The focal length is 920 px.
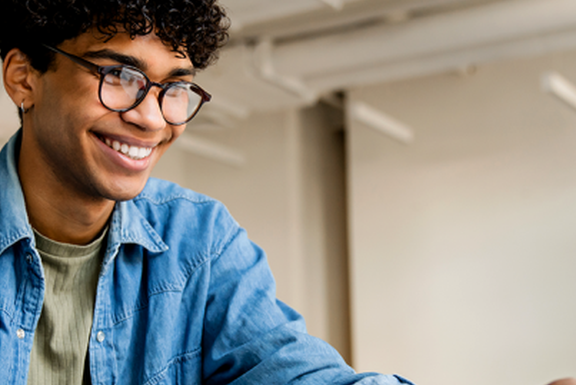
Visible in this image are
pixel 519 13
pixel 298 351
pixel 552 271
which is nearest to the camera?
pixel 298 351

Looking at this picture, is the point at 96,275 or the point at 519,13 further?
the point at 519,13

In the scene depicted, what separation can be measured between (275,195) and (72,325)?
5.47m

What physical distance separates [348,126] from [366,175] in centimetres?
42

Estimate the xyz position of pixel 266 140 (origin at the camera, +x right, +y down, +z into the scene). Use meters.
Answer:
(-0.16, -0.38, 6.92)

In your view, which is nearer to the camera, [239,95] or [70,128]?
[70,128]

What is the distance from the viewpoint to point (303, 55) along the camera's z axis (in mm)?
5292

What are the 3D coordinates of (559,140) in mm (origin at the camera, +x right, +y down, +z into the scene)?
(1742, -330, 5850)

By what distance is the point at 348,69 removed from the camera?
5.25 meters

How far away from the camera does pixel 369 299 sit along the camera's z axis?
21.0 feet

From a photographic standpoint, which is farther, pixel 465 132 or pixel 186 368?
pixel 465 132

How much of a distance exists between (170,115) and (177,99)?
0.09ft

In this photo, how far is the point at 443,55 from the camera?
501 centimetres

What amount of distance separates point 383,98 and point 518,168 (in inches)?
45.1

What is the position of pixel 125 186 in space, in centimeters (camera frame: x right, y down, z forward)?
(-25, -1, 140)

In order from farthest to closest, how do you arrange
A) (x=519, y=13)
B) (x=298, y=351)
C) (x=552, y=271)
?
1. (x=552, y=271)
2. (x=519, y=13)
3. (x=298, y=351)

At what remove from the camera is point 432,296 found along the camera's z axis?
6.13 meters

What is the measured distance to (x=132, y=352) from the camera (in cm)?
136

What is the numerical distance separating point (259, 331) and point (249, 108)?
15.3 feet

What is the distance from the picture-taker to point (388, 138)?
648 centimetres

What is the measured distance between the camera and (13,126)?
5433 mm

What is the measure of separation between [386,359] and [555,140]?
186 centimetres

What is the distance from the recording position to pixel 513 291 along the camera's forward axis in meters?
5.84
